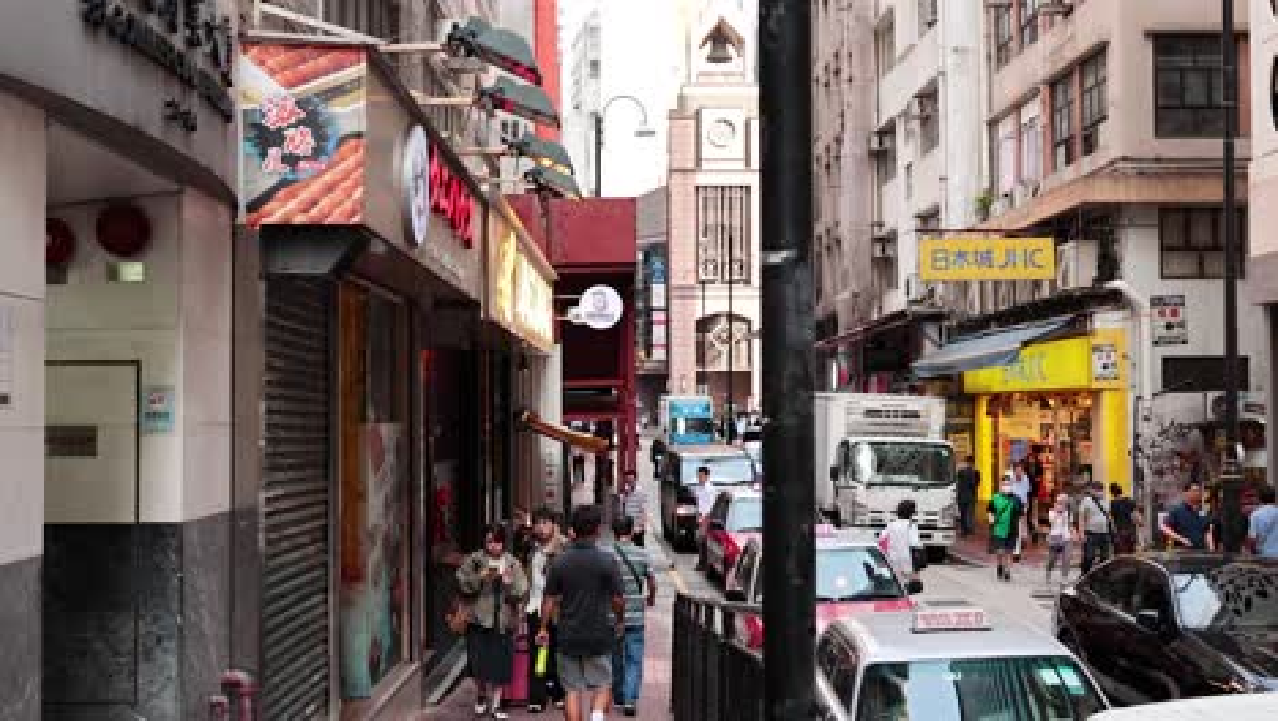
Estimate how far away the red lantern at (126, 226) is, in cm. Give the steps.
Edge pixels: (94, 229), (152, 229)
Real size ≈ 27.2 cm
Apparent size = 152 − 94 = 58 px
Focal length ≈ 1580 px
Depth = focal length × real size ÷ apparent size = 1580 × 27.2 ÷ 58 = 741.0 cm
